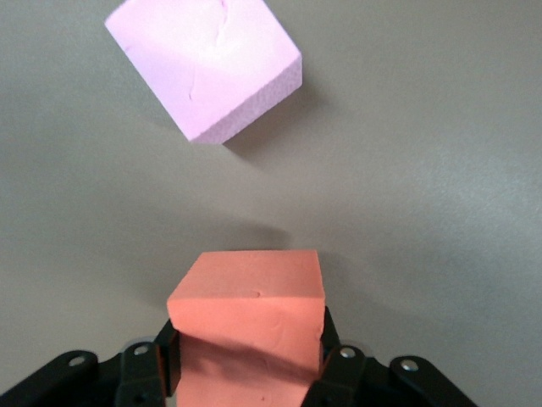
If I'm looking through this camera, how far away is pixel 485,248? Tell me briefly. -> 7.9 inches.
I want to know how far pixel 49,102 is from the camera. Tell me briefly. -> I'd say 8.2 inches.
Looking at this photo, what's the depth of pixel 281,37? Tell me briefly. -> Somewhere near 5.2 inches.
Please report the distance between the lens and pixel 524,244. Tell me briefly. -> Estimated at 7.8 inches.
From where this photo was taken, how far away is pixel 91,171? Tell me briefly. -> Looks like 8.4 inches.
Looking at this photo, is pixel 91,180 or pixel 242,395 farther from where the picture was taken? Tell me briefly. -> pixel 91,180
